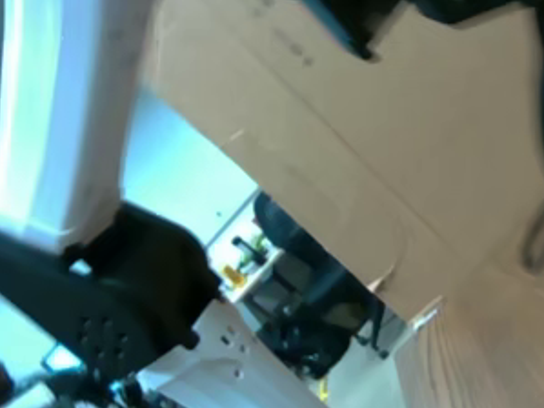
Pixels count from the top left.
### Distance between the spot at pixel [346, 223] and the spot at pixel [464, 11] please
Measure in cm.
87.8 centimetres

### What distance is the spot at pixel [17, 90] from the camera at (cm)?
33.4 centimetres

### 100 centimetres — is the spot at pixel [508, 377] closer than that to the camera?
yep

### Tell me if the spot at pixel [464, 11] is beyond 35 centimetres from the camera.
nope

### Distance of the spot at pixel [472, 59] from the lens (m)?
0.961 metres

